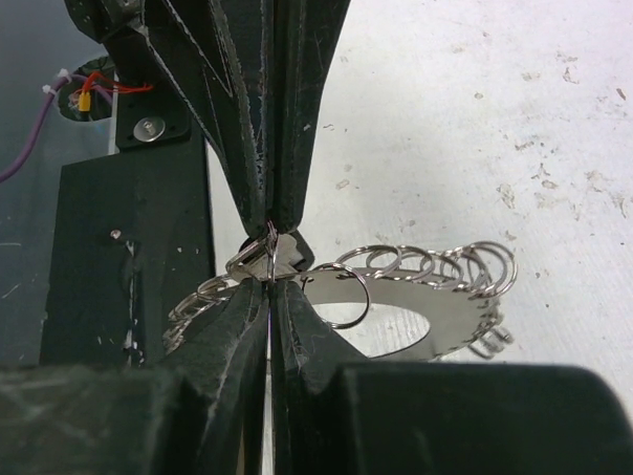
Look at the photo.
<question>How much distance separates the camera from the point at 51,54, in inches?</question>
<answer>18.9 inches.</answer>
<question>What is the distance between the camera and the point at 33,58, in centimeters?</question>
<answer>47.9 centimeters.</answer>
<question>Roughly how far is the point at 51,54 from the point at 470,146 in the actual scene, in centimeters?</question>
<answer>45.1 centimeters.</answer>
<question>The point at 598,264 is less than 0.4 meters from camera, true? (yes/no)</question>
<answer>Yes.</answer>
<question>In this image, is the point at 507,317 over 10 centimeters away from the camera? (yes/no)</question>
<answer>Yes.</answer>
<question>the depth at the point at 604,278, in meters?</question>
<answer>0.318 meters.</answer>
